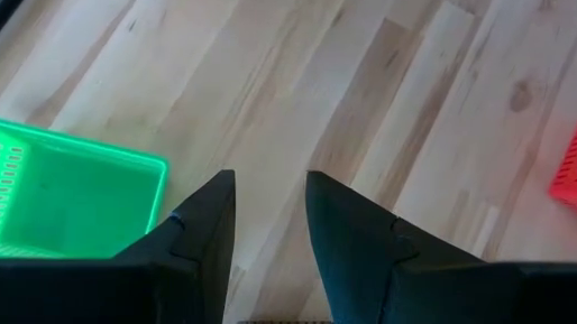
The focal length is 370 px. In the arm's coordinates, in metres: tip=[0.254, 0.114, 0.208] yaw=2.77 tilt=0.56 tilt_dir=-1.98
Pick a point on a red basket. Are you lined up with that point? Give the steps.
Red basket: pixel (576, 183)
Spot straight below the gripper: (251, 198)
Offset right in the image: about 0.269 m
Offset up in the image: about 0.009 m
Image right, in the arm's axes = (cos(yaw), sin(yaw)) = (cos(2.77), sin(2.77)) = (-0.932, 0.363)
Image up, in the arm's axes = (-sin(yaw), cos(yaw)) = (-0.363, -0.932)
Move = offset right * image right + offset up * image up = 0.269 * (-0.932, 0.363) + 0.009 * (-0.363, -0.932) = (-0.254, 0.089) m
Goal = tip + move = (0.254, 0.114) + (-0.254, 0.089) = (0.000, 0.203) m
Distance to move = sqrt((-0.254)^2 + 0.089^2) = 0.269 m
Lined up (within 0.02 m)? 0.269 >= 0.02, so no
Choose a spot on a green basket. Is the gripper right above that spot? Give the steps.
Green basket: pixel (57, 194)
Spot straight below the gripper: (251, 198)
Offset right in the image: about -0.173 m
Offset up in the image: about 0.004 m
Image right, in the arm's axes = (cos(yaw), sin(yaw)) = (cos(2.77), sin(2.77)) = (-0.932, 0.363)
Image up, in the arm's axes = (-sin(yaw), cos(yaw)) = (-0.363, -0.932)
Move = offset right * image right + offset up * image up = -0.173 * (-0.932, 0.363) + 0.004 * (-0.363, -0.932) = (0.160, -0.067) m
Goal = tip + move = (0.254, 0.114) + (0.160, -0.067) = (0.414, 0.047) m
Distance to move = sqrt(0.160^2 + (-0.067)^2) = 0.173 m
Lined up (within 0.02 m)? 0.173 >= 0.02, so no
